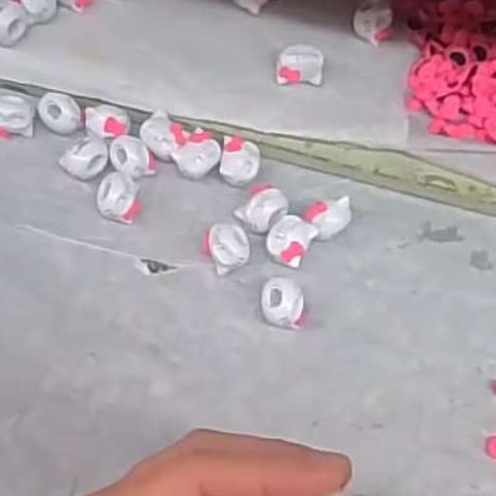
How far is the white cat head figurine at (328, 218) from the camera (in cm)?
38.7
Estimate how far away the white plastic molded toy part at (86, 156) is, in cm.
40.4
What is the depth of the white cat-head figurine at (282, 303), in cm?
36.9
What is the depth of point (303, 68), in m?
0.398
